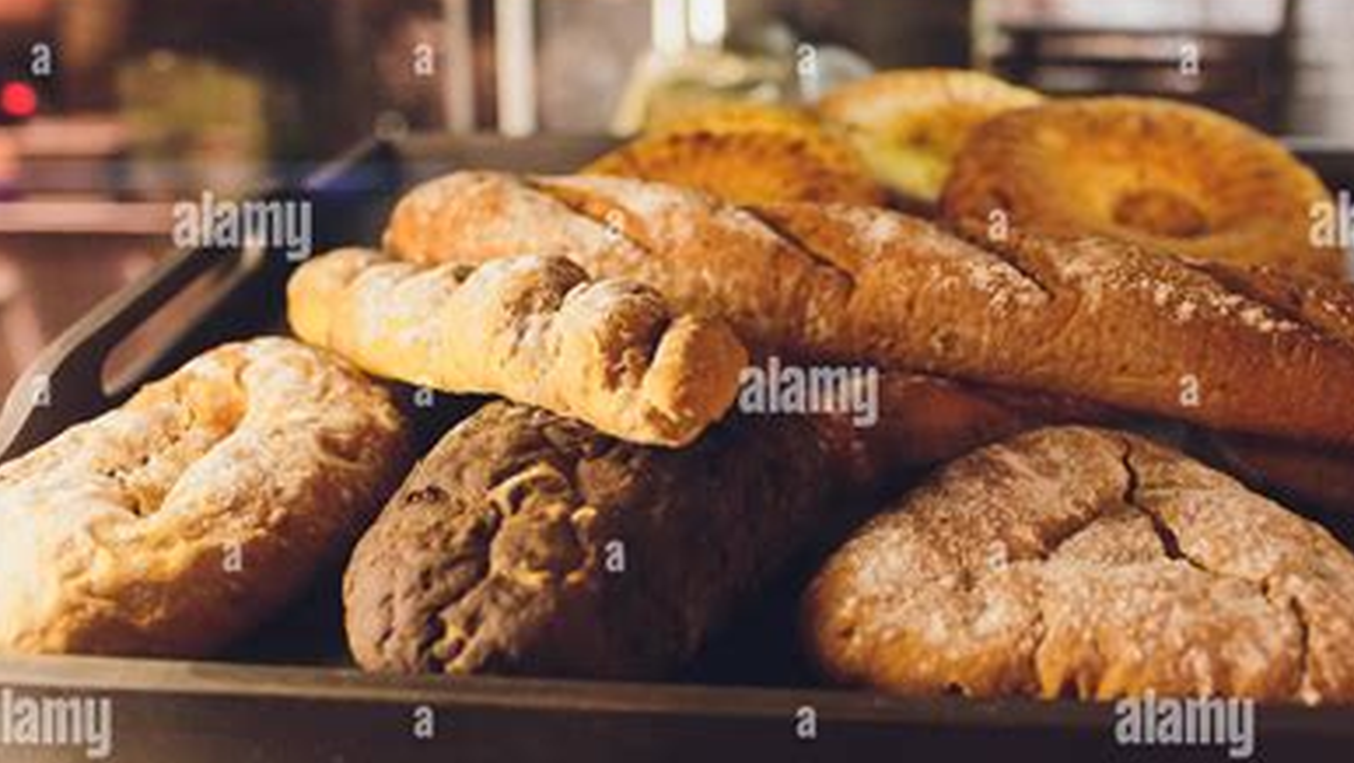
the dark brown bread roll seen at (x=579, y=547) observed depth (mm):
796
